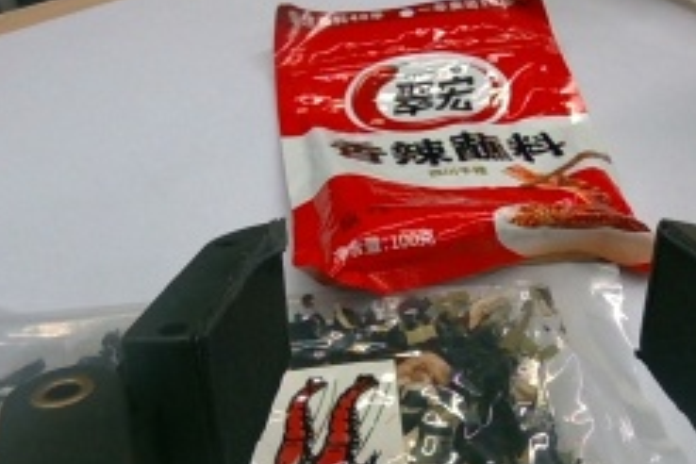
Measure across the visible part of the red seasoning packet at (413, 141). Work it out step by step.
Physical size ≈ 15.1 cm
Opposite edges: (283, 154), (590, 125)
Apparent size = √((590 − 283)² + (154 − 125)²) = 308 px
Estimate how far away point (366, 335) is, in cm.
20.2
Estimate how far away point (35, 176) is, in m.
0.280
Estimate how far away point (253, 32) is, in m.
0.373
